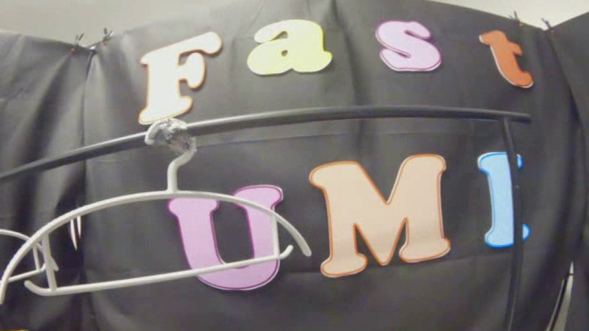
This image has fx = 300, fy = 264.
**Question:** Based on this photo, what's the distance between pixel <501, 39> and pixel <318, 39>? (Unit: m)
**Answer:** From pixel <501, 39> to pixel <318, 39> it is 0.687 m.

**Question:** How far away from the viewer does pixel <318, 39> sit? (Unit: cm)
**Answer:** Along the camera's viewing axis, pixel <318, 39> is 81.8 cm out.

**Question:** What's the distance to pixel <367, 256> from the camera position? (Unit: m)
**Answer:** Pixel <367, 256> appears at a camera distance of 0.663 m.

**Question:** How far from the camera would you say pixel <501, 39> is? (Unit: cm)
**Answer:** From the lens, pixel <501, 39> is about 78.0 cm away.

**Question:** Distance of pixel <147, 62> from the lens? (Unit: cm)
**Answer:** Pixel <147, 62> appears at a camera distance of 84.1 cm.

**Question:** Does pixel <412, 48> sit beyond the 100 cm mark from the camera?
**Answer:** no

